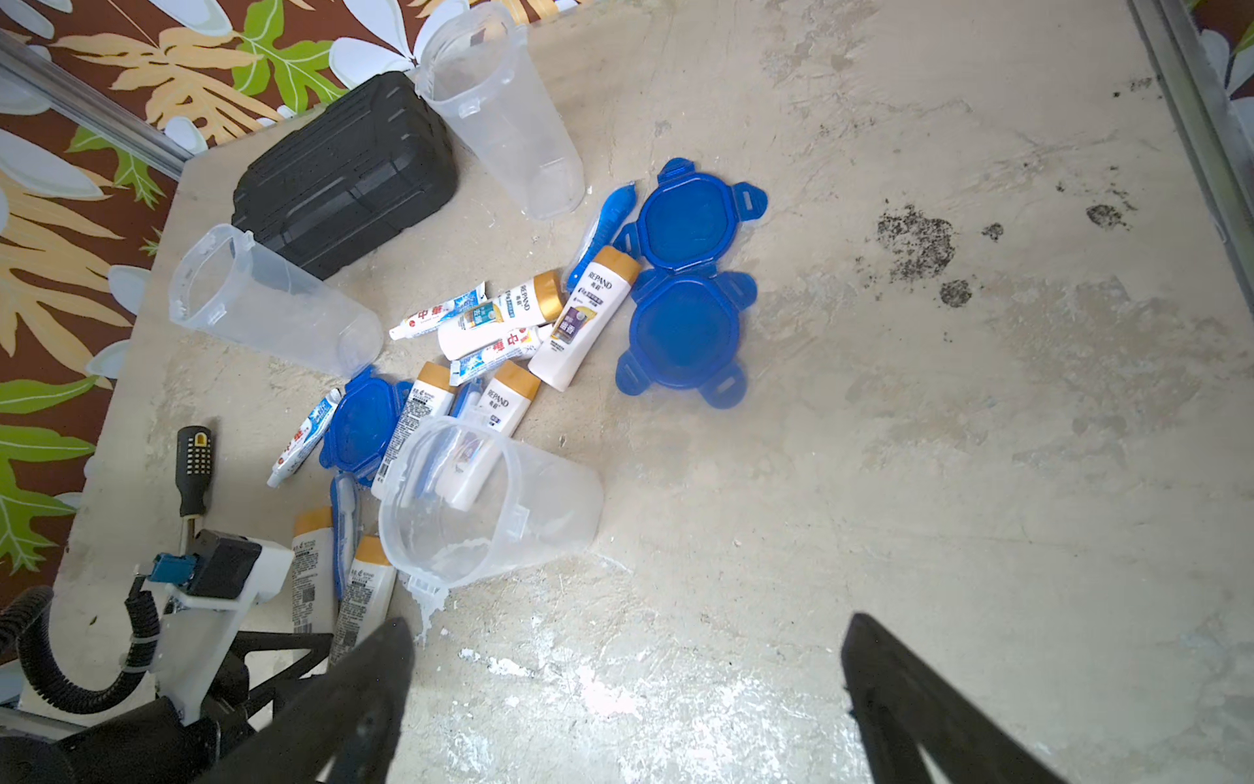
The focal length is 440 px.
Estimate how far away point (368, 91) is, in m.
0.460
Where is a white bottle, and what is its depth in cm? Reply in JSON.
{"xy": [611, 273], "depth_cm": 36.2}
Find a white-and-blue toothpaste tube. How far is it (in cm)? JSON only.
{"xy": [311, 431], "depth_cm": 44.6}
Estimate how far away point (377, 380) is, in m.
0.433
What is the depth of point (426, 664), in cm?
35.5
